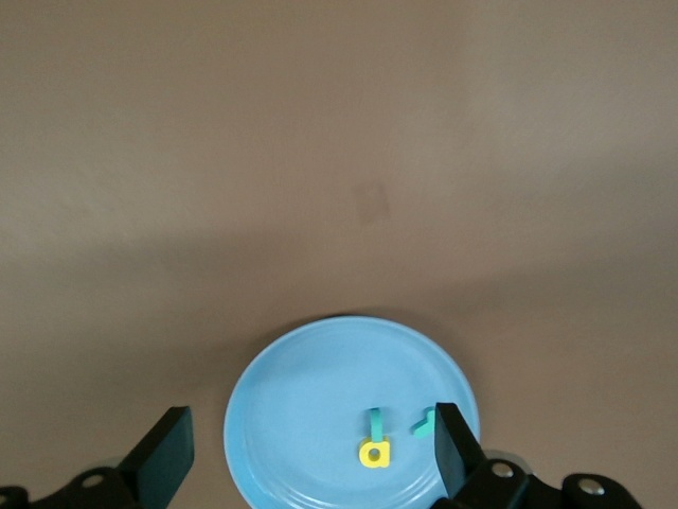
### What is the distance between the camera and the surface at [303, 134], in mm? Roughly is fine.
298 mm

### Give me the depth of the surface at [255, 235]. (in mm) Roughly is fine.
310 mm

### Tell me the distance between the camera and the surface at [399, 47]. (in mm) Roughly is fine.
289 mm

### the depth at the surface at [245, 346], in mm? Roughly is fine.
324 mm

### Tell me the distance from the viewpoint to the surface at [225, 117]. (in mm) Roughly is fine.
295 mm

